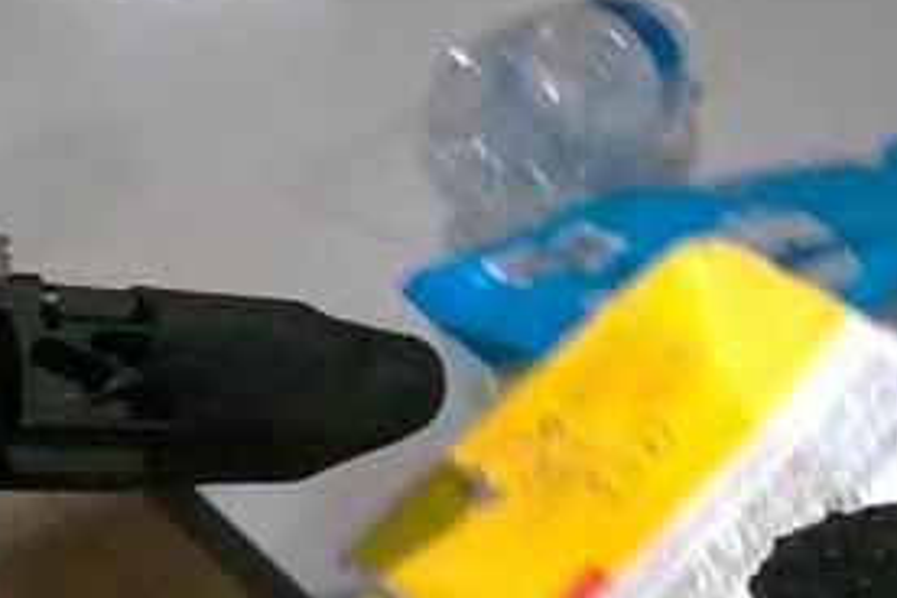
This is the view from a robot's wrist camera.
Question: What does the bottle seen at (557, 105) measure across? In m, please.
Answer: 0.051 metres.

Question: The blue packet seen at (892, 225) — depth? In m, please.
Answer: 0.323 metres.

